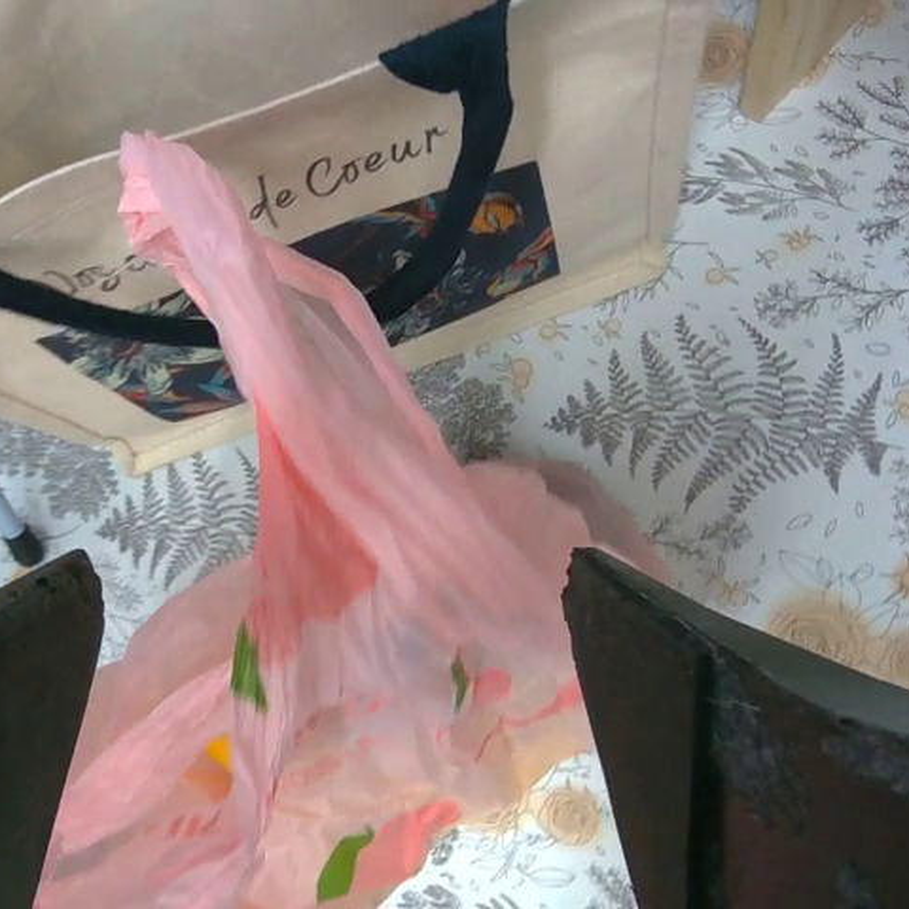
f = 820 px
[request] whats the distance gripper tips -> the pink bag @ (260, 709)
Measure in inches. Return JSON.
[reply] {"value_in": 3.4}
